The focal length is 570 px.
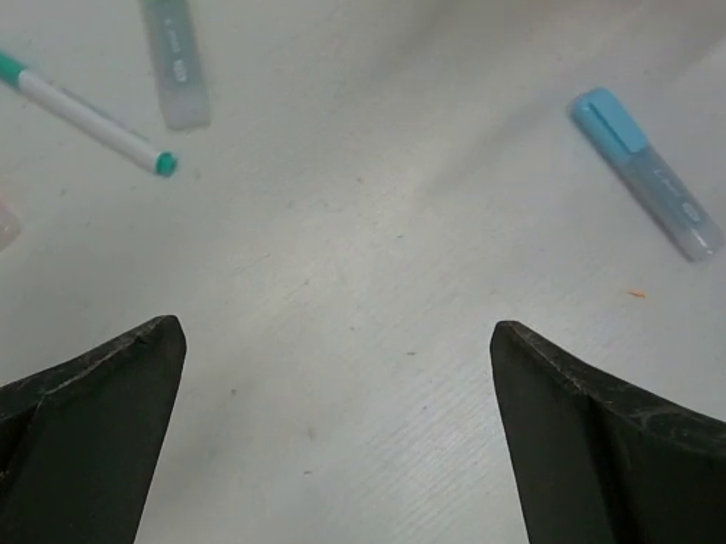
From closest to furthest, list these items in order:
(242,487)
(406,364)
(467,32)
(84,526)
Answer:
(84,526) < (242,487) < (406,364) < (467,32)

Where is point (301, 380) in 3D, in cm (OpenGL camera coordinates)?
(-3.1, -5.6, -29.1)

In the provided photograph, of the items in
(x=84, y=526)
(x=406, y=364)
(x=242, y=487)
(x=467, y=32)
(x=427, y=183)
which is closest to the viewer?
(x=84, y=526)

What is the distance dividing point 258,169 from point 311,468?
0.525ft

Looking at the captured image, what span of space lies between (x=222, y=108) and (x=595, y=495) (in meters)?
0.282

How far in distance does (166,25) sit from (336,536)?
28.2cm

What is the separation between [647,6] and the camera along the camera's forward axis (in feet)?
1.193

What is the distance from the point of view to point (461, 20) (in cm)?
34.3

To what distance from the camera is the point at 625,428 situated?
0.257 feet

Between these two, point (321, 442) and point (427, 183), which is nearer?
point (321, 442)

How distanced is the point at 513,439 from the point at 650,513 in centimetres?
6.1

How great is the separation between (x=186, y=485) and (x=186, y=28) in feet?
0.790

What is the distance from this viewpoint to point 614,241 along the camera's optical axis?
0.330m

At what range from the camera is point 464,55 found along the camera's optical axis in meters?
0.339

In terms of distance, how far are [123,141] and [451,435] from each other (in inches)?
9.13

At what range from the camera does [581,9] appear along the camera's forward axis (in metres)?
0.356

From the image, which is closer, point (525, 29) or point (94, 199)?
point (94, 199)

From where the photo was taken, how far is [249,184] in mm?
306

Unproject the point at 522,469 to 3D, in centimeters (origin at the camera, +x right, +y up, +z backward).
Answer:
(3.5, -4.3, -12.4)

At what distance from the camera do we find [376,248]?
31.0 cm

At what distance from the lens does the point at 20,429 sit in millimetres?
79

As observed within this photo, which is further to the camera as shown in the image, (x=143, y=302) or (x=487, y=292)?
(x=487, y=292)

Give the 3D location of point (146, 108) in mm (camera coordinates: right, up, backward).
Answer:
(-118, 89, -306)
